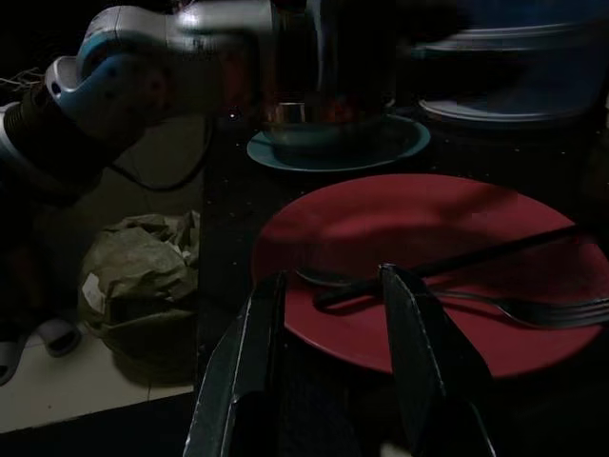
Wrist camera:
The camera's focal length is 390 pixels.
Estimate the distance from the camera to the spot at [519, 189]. 34.8 cm.
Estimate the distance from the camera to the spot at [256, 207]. 37.8 cm.
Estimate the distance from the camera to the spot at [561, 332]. 19.1 cm.
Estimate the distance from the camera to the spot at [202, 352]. 23.1 cm.
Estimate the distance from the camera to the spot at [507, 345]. 19.1 cm.
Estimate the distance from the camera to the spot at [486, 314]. 22.1 cm.
